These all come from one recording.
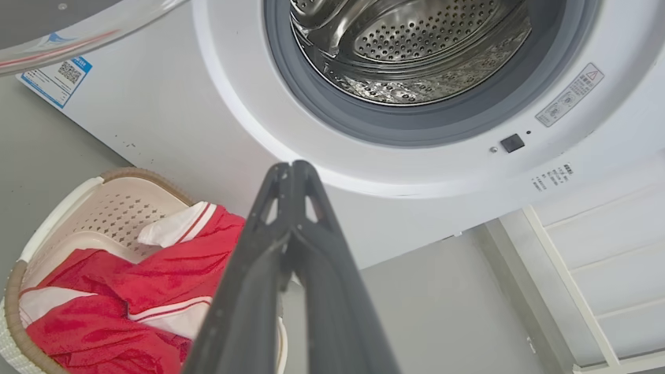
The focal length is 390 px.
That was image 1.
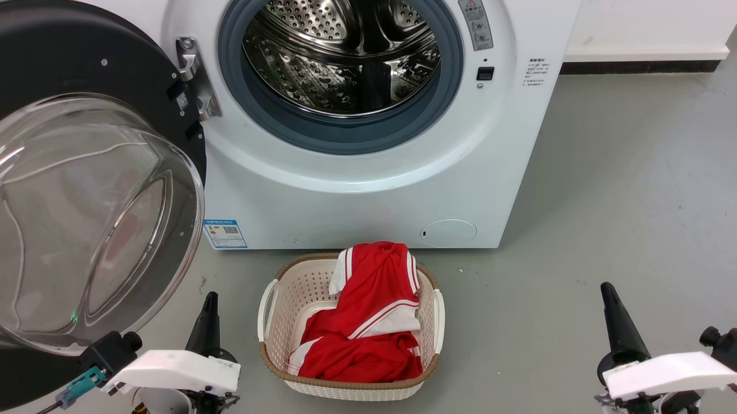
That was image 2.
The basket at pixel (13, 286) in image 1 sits 303 mm from the camera.
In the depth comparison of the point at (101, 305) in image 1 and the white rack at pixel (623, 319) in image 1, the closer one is the point at (101, 305) in image 1.
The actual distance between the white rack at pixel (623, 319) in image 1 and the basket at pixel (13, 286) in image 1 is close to 2050 mm.
